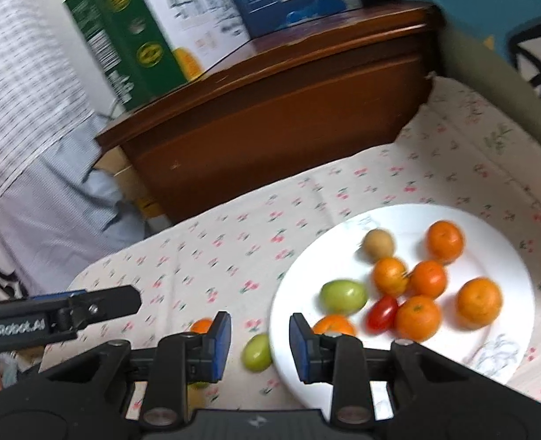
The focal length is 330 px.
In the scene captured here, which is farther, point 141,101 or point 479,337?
point 141,101

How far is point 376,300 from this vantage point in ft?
0.796

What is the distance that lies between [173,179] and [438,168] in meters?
0.365

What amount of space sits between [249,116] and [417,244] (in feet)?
0.858

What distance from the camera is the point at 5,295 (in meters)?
0.677

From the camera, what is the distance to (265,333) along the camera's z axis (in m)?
0.265

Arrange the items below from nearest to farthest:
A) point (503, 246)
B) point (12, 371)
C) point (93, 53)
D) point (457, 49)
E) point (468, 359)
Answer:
point (468, 359) → point (503, 246) → point (457, 49) → point (93, 53) → point (12, 371)

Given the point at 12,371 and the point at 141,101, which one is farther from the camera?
the point at 12,371

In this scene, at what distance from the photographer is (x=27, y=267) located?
609mm

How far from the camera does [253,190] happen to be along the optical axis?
1.588 ft

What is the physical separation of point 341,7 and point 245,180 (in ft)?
1.136

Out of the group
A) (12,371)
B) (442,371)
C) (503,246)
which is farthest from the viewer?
(12,371)

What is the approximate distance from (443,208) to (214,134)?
0.983ft

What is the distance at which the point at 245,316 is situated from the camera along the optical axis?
0.943 feet

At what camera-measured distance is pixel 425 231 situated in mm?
269

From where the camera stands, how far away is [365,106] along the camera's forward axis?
15.27 inches

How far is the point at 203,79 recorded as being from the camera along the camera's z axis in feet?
1.196

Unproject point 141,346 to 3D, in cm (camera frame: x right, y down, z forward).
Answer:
(-13.3, 13.0, 30.3)

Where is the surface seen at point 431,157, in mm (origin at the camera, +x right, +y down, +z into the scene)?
(186, -74, 343)

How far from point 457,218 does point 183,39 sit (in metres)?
0.375

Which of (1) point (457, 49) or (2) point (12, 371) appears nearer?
(1) point (457, 49)

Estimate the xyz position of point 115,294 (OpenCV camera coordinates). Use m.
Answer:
(-0.093, 0.044, 0.178)

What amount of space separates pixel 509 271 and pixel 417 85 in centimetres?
26.3
